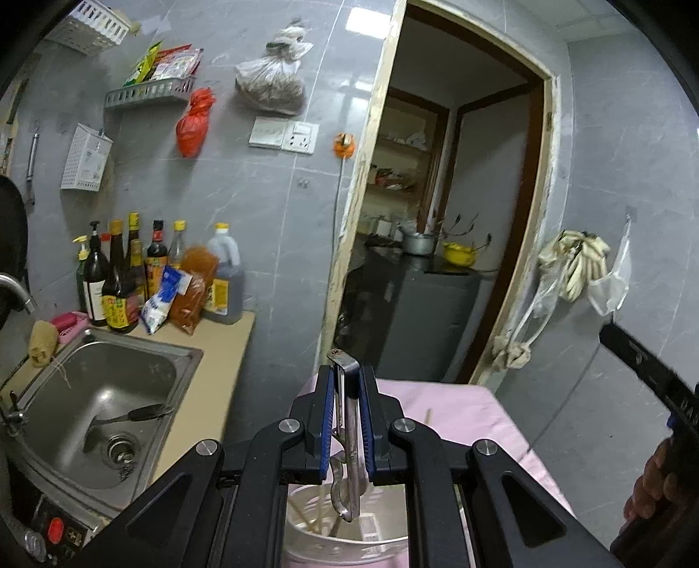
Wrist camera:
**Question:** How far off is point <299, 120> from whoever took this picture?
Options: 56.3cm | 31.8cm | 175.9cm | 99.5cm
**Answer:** 56.3cm

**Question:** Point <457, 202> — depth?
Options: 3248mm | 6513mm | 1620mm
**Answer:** 1620mm

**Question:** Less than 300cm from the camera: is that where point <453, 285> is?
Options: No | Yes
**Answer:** Yes

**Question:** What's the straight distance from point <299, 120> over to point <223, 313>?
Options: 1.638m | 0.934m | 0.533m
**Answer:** 0.533m

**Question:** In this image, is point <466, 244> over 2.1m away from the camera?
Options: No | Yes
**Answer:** No

